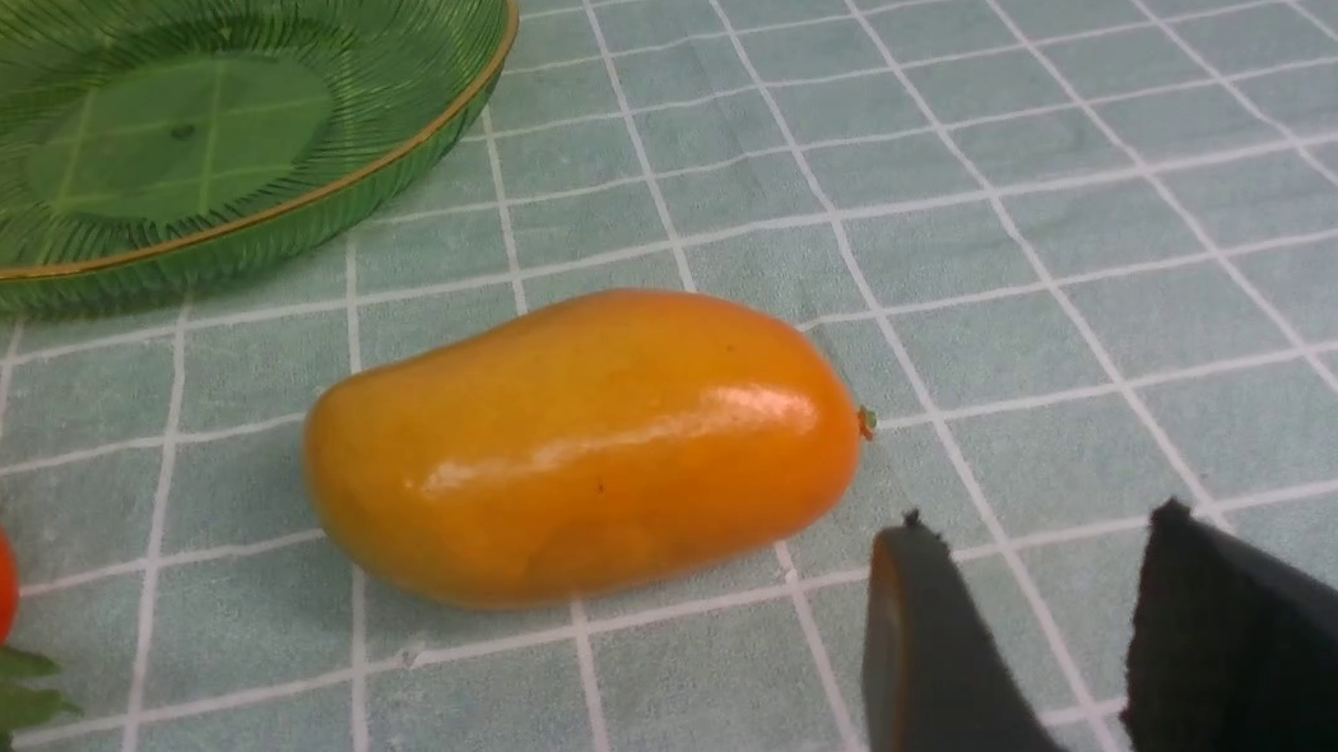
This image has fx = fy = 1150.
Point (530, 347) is 0.049 m above the table.
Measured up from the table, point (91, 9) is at 0.017 m.
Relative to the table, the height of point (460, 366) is 0.048 m.
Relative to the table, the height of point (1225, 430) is 0.000 m.
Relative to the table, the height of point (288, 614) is 0.000 m.
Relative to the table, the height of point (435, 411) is 0.047 m.
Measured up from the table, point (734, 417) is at 0.044 m.
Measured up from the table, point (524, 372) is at 0.050 m.
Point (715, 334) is 0.049 m above the table.
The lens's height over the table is 0.213 m.
